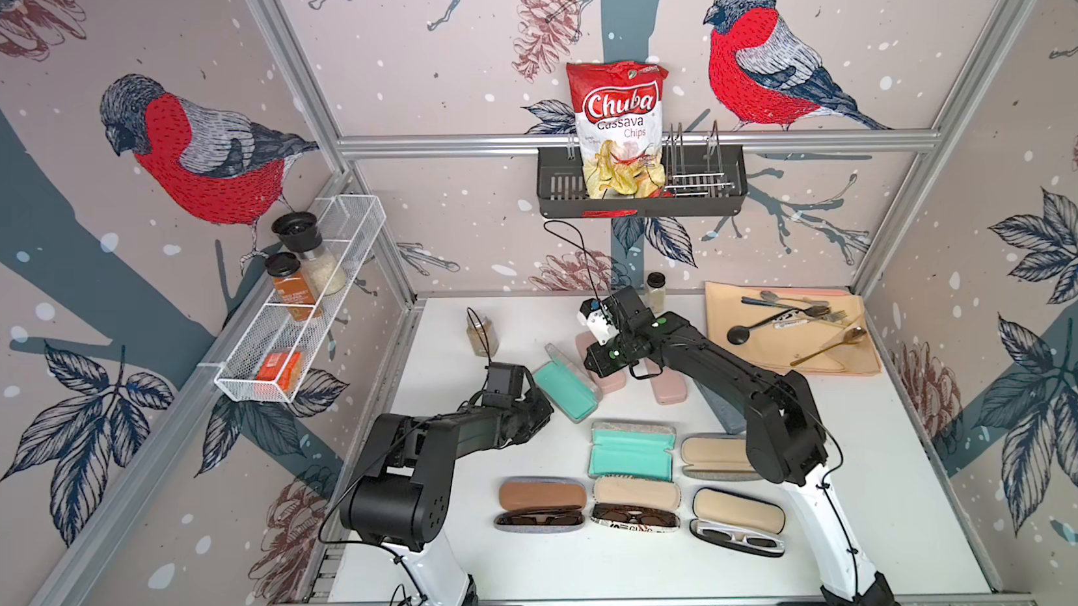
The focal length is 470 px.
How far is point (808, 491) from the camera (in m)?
0.622
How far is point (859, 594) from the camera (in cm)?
64.0
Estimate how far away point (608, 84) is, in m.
0.829
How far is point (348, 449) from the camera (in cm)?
100.8
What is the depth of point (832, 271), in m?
1.240
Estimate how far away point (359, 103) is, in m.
0.904
